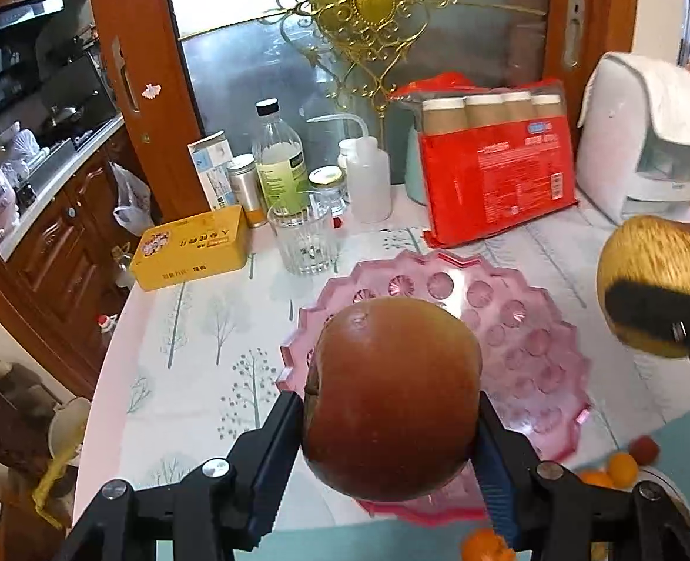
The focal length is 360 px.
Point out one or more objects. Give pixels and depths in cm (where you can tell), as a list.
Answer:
- pink plastic fruit dish (533, 345): 32.0 cm
- pear (665, 280): 8.6 cm
- cloth (683, 106)
- yellow box (192, 254): 48.7 cm
- drinking glass (304, 239)
- red apple (392, 398): 8.1 cm

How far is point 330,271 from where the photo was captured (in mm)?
486

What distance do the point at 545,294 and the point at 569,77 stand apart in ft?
1.53

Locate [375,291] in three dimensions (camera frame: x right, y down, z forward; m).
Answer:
(0.032, 0.012, 0.388)

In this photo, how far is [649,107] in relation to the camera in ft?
1.06

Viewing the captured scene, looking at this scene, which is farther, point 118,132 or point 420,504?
point 118,132

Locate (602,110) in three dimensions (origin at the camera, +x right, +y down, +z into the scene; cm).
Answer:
(40.8, -29.1, 43.2)

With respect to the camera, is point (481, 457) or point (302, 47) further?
point (302, 47)

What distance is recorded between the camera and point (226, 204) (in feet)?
1.93

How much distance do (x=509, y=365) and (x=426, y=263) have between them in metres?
0.14

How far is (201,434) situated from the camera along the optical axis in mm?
338

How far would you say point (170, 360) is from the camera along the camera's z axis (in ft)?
1.35

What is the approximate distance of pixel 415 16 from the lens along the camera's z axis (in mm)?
445

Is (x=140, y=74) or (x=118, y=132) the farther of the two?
(x=118, y=132)

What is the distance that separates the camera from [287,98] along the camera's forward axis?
1.777 feet

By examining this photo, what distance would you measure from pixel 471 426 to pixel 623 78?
576 mm

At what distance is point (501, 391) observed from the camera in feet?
1.05

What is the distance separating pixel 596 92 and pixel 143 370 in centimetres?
79.7
